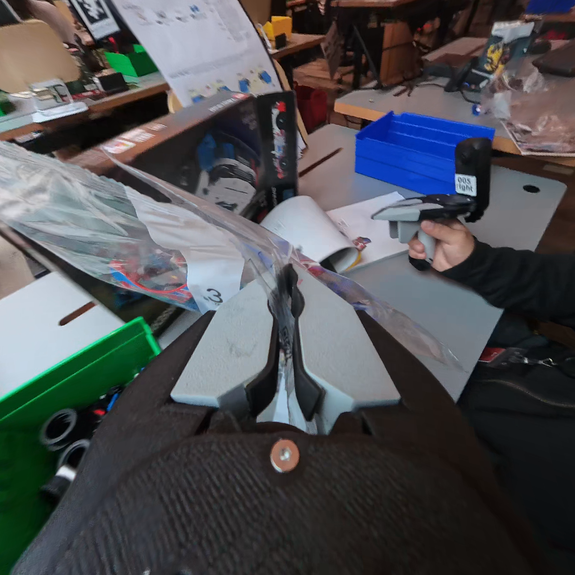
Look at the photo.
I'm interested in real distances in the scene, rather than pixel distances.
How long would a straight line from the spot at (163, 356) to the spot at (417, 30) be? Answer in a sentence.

A string stretched from the spot at (163, 356) to the spot at (417, 30) would measure 495.2 cm.

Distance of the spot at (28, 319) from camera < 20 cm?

No.

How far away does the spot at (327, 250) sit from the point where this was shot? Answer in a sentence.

The z-distance from the camera to the spot at (327, 250) is 42.7 cm.

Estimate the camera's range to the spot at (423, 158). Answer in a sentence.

The spot at (423, 158) has a depth from the camera of 57.3 cm.

